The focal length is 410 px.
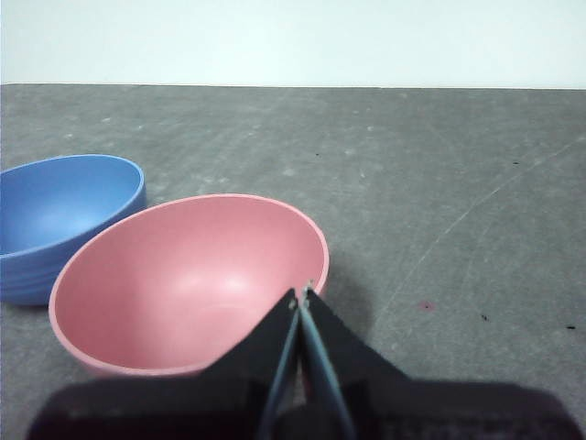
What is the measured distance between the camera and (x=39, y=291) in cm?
27.4

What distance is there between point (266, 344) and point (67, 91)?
915mm

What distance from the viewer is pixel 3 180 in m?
0.34

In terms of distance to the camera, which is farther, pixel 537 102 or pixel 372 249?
pixel 537 102

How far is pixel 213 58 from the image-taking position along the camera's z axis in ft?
2.58

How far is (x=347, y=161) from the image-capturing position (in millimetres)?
497

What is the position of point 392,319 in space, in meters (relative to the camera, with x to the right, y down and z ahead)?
(0.064, 0.070, 0.286)

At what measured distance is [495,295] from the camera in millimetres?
300

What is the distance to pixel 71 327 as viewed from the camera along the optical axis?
0.694 feet

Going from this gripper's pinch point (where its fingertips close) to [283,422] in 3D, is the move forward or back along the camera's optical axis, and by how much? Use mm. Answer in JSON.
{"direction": "back", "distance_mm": 61}

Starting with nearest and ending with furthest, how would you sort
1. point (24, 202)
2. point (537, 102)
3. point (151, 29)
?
point (24, 202) → point (537, 102) → point (151, 29)

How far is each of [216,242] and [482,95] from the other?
561mm

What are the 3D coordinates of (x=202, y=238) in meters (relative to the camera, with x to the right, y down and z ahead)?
(-0.071, 0.015, 0.300)

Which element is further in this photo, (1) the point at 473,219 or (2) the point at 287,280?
(1) the point at 473,219

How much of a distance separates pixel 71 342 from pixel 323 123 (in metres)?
0.48

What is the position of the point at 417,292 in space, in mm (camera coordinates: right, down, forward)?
(86, 55, 306)

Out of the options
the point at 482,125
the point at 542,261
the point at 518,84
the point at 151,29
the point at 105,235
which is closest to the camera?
the point at 105,235

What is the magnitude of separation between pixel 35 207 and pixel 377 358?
37.3cm

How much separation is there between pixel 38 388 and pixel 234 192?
0.25 meters

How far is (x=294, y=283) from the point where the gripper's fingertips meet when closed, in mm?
138

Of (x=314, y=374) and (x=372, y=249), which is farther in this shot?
(x=372, y=249)

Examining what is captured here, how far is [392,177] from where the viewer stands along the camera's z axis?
45.6 centimetres

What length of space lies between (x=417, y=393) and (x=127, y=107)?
76.7cm

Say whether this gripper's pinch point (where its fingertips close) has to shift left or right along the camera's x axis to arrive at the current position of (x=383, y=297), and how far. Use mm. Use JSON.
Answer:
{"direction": "right", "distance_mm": 61}

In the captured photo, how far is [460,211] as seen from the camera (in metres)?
0.39

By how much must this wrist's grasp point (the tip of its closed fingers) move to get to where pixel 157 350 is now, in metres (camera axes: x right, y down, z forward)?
(-0.090, 0.057, 0.128)

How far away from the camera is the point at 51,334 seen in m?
0.29
